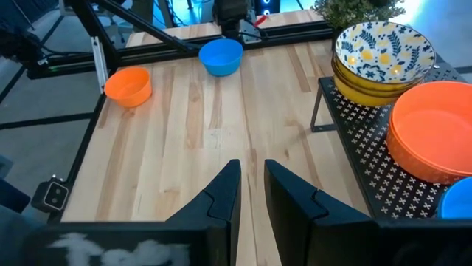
lateral and vertical end effector move to the cream patterned mini bowl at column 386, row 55 (inches; count left and down as positive) = [-8.4, -1.5]
gripper advance to level with the cream patterned mini bowl (inches) = 10.9
